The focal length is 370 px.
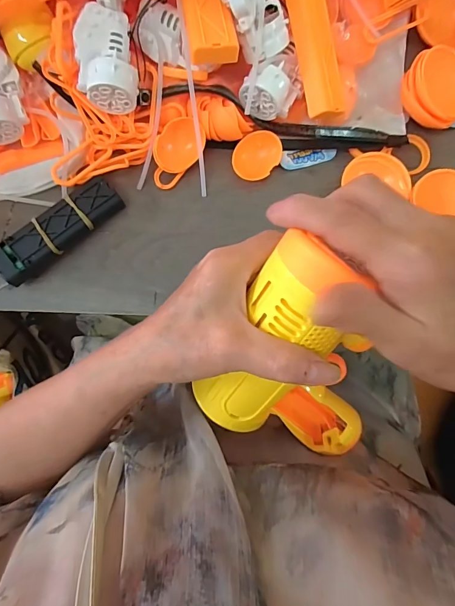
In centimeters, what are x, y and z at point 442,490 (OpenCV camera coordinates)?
(31.0, 27.1, 55.3)

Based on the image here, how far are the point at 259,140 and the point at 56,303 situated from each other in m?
0.213

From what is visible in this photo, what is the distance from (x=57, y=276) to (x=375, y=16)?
342 mm

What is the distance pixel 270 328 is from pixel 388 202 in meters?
0.083

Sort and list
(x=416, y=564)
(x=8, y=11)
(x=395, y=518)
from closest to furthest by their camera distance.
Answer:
(x=416, y=564), (x=395, y=518), (x=8, y=11)

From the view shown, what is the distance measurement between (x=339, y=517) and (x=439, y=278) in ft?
0.424

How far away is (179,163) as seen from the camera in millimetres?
297

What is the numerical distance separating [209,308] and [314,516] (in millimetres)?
118

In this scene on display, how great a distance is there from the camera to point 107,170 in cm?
29.5

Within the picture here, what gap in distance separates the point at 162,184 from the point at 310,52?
148 mm

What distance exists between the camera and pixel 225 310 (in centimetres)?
19.3

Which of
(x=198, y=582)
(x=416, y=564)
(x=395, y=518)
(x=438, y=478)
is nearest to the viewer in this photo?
(x=198, y=582)

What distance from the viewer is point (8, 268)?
0.272 m

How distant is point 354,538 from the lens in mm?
182

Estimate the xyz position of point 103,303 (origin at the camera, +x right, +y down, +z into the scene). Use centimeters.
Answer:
(-10.2, 0.0, 29.5)

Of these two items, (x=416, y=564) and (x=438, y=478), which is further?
(x=438, y=478)

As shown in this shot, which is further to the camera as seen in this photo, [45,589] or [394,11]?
[394,11]

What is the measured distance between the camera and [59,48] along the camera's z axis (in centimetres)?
24.7

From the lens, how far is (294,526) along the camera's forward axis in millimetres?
187

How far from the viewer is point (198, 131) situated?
283 millimetres

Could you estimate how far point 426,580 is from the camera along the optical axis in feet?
0.567

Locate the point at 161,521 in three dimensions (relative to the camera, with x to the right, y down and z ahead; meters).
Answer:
(-0.032, 0.105, 0.180)

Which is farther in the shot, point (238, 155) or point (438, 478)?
point (438, 478)
